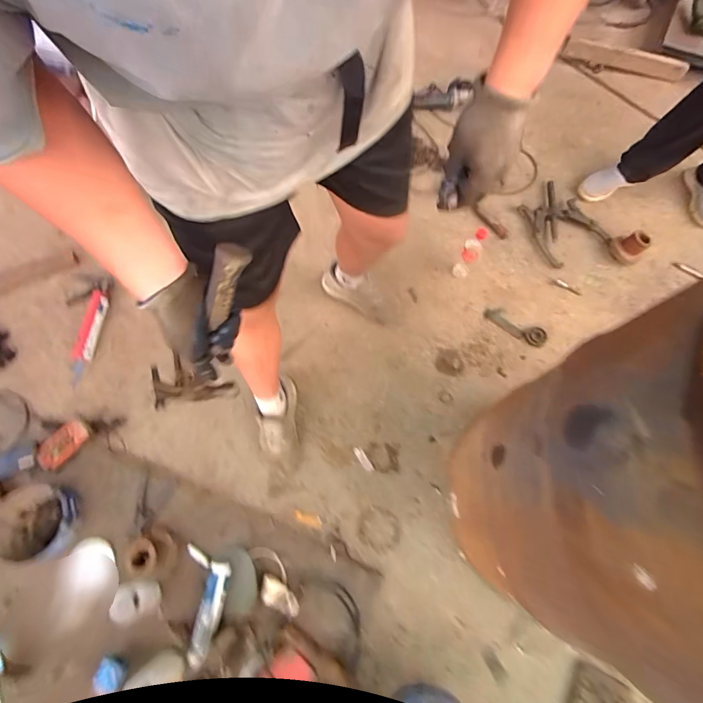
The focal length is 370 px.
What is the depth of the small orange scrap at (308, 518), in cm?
105.5
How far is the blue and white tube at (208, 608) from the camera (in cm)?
95.1
